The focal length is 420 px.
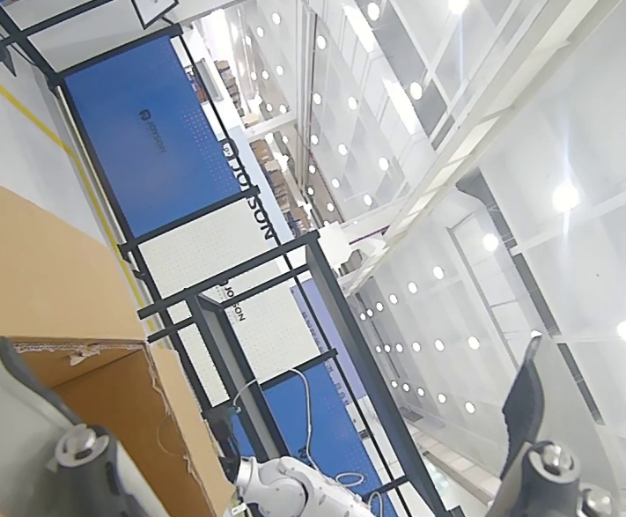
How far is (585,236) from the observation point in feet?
15.503

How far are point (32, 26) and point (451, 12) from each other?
13.115 ft

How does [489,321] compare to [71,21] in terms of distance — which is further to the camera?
[489,321]

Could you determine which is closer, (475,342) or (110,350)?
(110,350)

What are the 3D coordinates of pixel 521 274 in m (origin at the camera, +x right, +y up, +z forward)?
(2.823, -0.203, 5.614)

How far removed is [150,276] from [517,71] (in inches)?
161.80

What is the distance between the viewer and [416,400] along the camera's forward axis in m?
6.691

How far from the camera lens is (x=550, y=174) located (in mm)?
4895

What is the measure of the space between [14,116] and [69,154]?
26.60 inches

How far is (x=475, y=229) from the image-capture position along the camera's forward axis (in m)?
6.010

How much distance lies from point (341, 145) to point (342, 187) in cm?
59.8

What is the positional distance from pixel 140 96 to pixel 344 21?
2.934 meters

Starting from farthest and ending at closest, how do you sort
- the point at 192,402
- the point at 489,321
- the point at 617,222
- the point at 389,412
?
the point at 489,321, the point at 617,222, the point at 389,412, the point at 192,402

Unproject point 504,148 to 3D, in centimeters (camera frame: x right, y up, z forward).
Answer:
(238.5, 136.5, 536.4)

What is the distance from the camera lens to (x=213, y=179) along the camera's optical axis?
345.7 cm

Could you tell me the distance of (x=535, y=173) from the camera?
506.3 centimetres

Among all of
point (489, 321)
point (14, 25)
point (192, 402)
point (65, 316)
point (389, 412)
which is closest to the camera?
point (65, 316)

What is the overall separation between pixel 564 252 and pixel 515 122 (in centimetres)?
165.1

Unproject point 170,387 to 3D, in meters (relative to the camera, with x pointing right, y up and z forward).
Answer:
(-0.177, -0.159, 0.507)

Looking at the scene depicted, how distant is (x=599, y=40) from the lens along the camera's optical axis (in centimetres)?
416.5

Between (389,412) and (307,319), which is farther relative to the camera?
(307,319)

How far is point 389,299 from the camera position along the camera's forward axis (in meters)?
6.870

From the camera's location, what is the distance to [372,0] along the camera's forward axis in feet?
17.072
